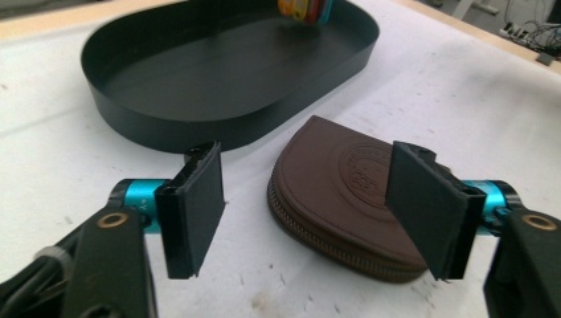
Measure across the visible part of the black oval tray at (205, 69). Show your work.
Actual size ≈ 21.9 cm
Edges: (86, 76), (351, 76)
Size in the image = 351 - 86 = 265 px
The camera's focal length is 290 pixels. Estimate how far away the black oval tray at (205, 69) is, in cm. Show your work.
Distance = focal length * actual size / size in the image = 290 * 21.9 / 265 = 24.0 cm
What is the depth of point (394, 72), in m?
0.31
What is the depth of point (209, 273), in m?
0.14
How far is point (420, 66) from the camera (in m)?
0.33
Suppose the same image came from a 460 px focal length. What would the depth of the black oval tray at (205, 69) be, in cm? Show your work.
Distance = focal length * actual size / size in the image = 460 * 21.9 / 265 = 38.0 cm
